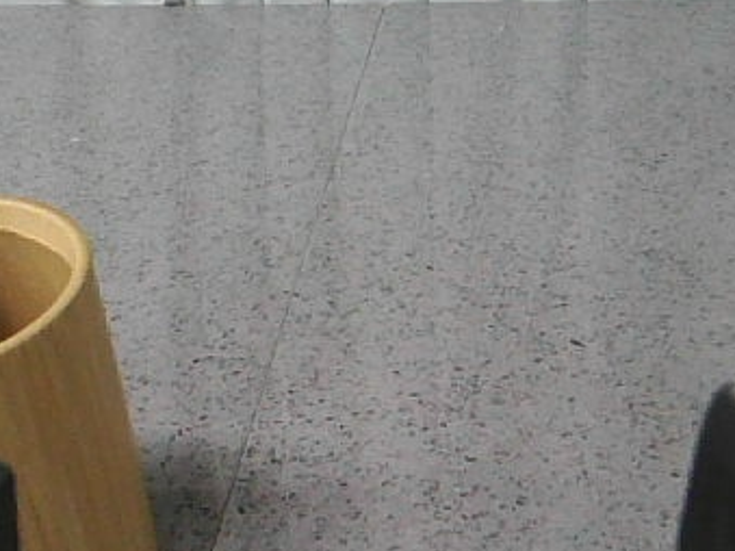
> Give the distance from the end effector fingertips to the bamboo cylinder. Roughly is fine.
0.17 m
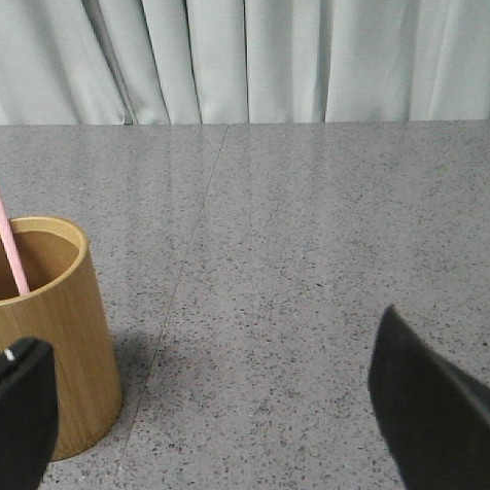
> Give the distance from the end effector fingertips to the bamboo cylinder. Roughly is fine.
0.17 m
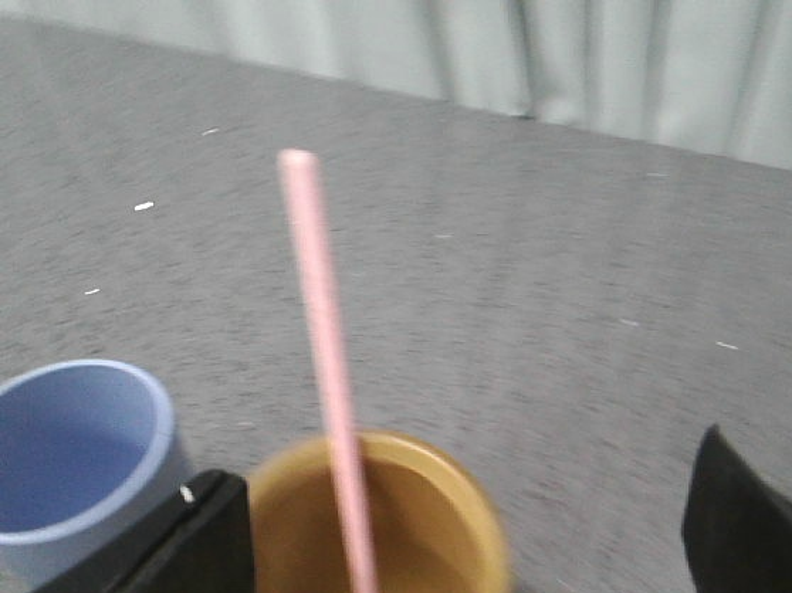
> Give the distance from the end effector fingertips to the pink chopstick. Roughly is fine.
0.12 m
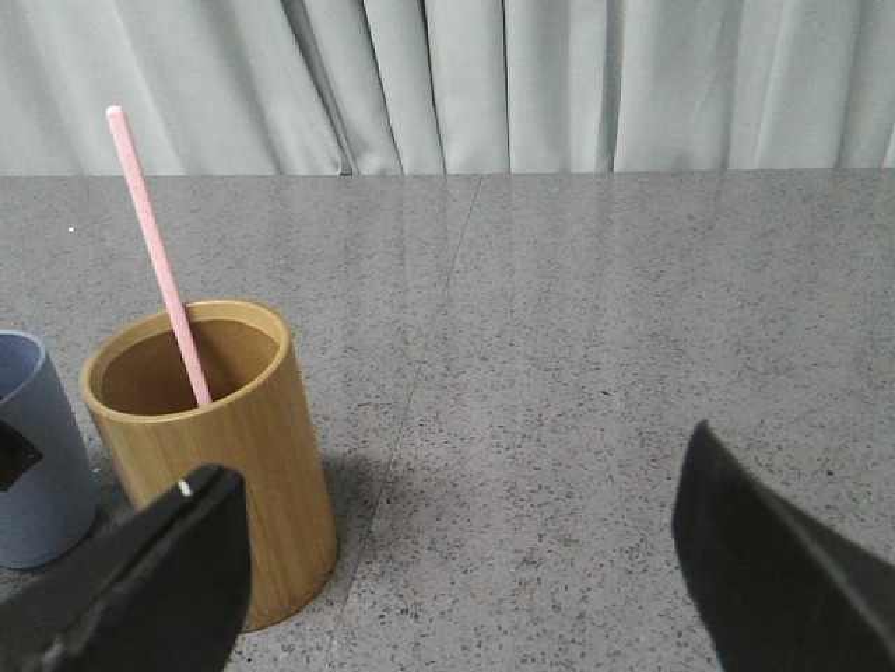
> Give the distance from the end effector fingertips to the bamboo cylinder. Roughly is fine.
0.17 m
